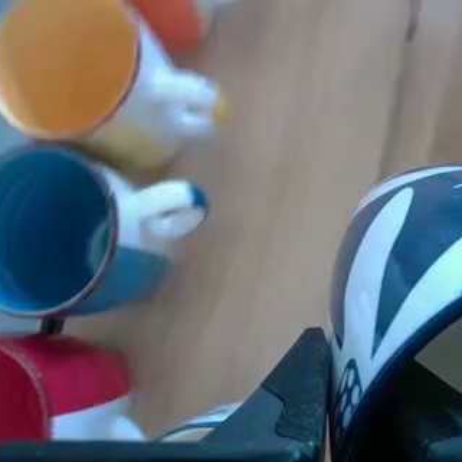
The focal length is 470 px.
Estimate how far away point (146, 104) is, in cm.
24.0
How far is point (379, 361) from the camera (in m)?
0.07
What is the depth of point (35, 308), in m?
0.23
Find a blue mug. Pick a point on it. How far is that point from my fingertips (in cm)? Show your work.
Where the fingertips would meet: pixel (336, 345), depth ≈ 11.0 cm
Blue mug: pixel (66, 235), depth ≈ 28.1 cm
Ahead = object depth - fingertip depth = 28.1 - 11.0 = 17.1 cm
Right of the fingertips ≈ -14.7 cm
Down from the fingertips ≈ -3.6 cm
Straight-line distance = sqrt(ahead^2 + right^2 + down^2) = sqrt(17.1^2 + (-14.7)^2 + (-3.6)^2) = 22.8 cm
